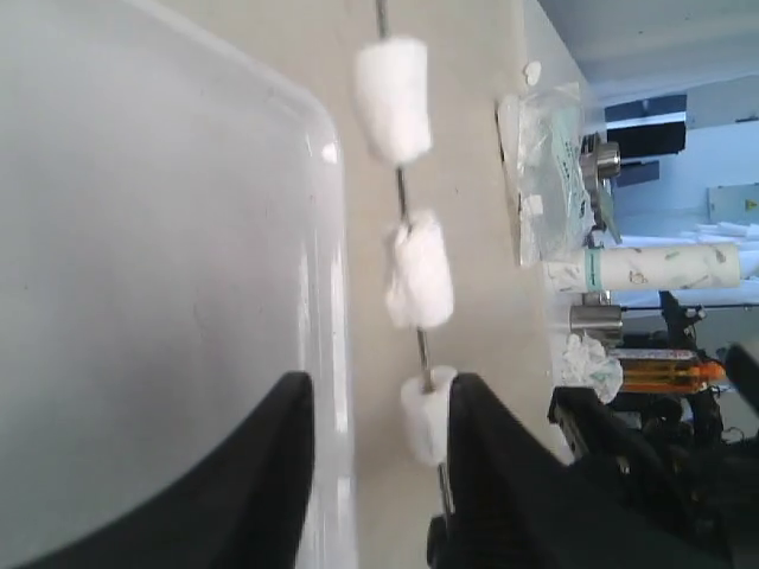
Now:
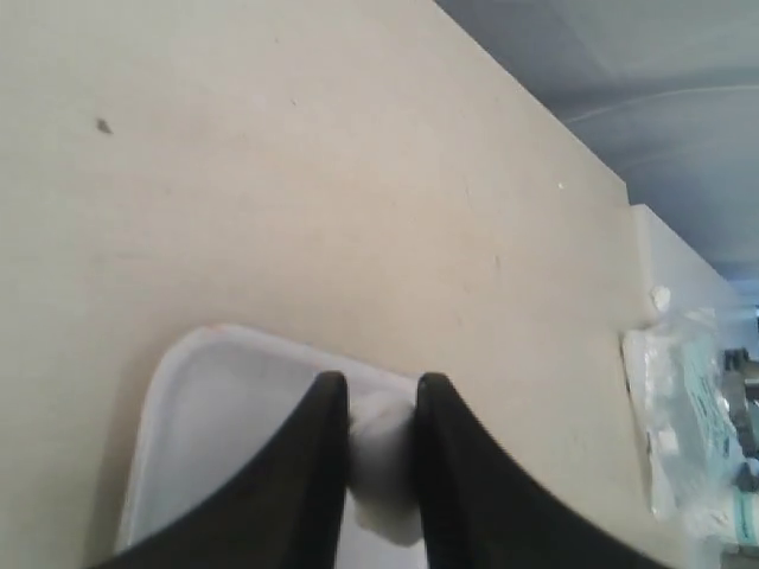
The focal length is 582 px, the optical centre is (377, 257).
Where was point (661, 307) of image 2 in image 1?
[532, 82]
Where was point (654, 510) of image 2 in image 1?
[521, 262]
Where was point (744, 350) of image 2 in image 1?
[597, 135]
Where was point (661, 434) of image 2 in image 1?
[530, 198]
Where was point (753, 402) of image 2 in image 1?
[602, 182]
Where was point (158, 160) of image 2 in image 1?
out of view
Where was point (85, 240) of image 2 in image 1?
out of view
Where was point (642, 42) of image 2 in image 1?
out of view
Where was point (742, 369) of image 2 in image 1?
[596, 151]
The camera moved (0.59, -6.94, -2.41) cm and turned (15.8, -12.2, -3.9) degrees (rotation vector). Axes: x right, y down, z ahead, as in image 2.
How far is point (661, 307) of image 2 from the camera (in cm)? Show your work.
In image 1: (532, 82)
Lens distortion: small
Corrected for the turn = (532, 82) rotated by (-15.8, 12.2, 3.9) degrees = (672, 256)
Parallax in y = 256 − 307 = -51 px
Pixels from centre = 256 − 257 = -1 px
Depth = (focal length × move down − pixels from centre × move ahead) ÷ parallax = (582 × (-6.94) − (-1) × (-2.41)) ÷ (-51) = (-4039.08 − 2.41) ÷ (-51) = -4041.49 ÷ (-51) = 79.2 cm
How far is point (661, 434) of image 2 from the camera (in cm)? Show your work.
In image 1: (530, 198)
Lens distortion: small
Corrected for the turn = (530, 198) rotated by (-15.8, 12.2, 3.9) degrees = (675, 378)
Parallax in y = 378 − 434 = -56 px
Pixels from centre = 378 − 257 = 121 px
Depth = (focal length × move down − pixels from centre × move ahead) ÷ parallax = (582 × (-6.94) − 121 × (-2.41)) ÷ (-56) = (-4039.08 − (-291.61)) ÷ (-56) = -3747.47 ÷ (-56) = 66.9 cm
